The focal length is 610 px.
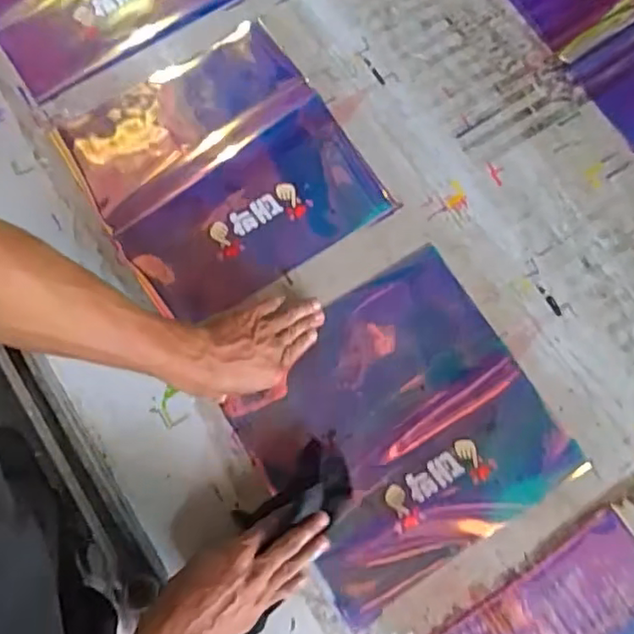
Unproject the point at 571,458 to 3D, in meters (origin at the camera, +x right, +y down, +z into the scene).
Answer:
(0.273, 0.152, 0.652)

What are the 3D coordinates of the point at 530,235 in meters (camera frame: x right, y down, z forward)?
(0.249, -0.094, 0.716)

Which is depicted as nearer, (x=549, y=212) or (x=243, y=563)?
(x=243, y=563)

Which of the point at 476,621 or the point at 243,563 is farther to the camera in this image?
the point at 476,621

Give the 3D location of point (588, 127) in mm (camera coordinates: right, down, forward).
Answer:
(330, -229, 750)

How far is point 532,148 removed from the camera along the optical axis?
74.4cm

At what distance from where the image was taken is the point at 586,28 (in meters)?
0.77

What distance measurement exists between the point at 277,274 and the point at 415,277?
157 mm

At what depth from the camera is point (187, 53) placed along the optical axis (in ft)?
2.52

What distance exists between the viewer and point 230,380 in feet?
1.85

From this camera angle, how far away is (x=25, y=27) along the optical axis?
2.506ft

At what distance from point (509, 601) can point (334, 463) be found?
22.7cm

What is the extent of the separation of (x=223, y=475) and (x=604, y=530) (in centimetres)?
40.1

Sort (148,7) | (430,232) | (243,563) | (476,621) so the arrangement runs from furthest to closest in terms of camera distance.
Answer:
(148,7), (430,232), (476,621), (243,563)

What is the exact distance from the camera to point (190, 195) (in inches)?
28.46

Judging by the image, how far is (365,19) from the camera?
0.79 m

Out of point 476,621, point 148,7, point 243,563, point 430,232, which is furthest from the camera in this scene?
point 148,7

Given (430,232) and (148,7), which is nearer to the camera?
(430,232)

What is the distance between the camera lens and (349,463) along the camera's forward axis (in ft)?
2.14

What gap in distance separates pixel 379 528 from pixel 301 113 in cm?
48.5

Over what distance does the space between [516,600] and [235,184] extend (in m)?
0.55

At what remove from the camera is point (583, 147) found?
29.32 inches

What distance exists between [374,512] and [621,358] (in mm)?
323
